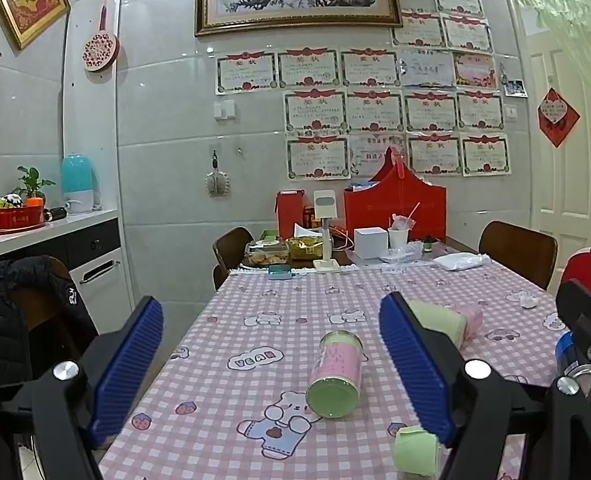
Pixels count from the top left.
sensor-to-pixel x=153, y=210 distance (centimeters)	153
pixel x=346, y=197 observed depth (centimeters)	134
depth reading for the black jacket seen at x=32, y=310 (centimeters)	80
